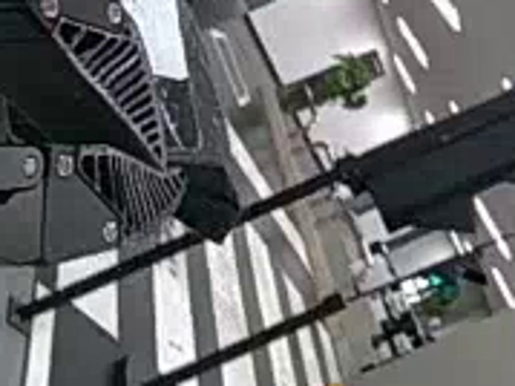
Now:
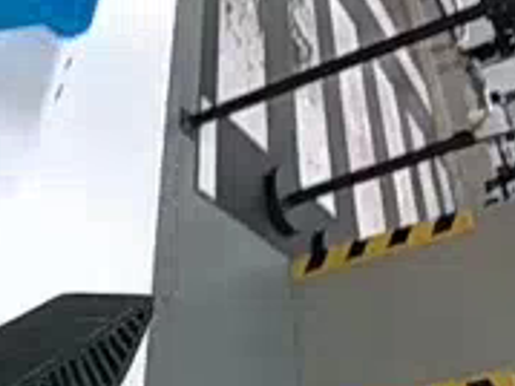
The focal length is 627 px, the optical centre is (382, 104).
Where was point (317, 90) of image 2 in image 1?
[180, 261]
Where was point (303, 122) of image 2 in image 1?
[163, 298]
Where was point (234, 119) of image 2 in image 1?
[78, 304]
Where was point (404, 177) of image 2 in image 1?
[281, 346]
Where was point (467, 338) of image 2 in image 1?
out of view
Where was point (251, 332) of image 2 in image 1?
out of view
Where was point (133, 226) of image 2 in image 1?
out of view
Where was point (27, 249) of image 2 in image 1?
out of view
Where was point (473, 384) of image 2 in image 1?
out of view
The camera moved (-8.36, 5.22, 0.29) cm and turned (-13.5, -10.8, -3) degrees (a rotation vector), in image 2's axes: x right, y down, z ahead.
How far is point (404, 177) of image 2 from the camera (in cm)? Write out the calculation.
Match in image 1: (281, 346)
Lens distortion: small
With the camera's turn undone = (281, 346) rotated by (13.5, 10.8, 3) degrees = (395, 183)
Parallax in x = 395 − 404 = -9 px, too small to triangulate
Estimated depth ≈ 528.7 cm
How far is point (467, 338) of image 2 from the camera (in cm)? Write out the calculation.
Match in image 1: out of view, so can't triangulate
Estimated depth ≈ 220.6 cm
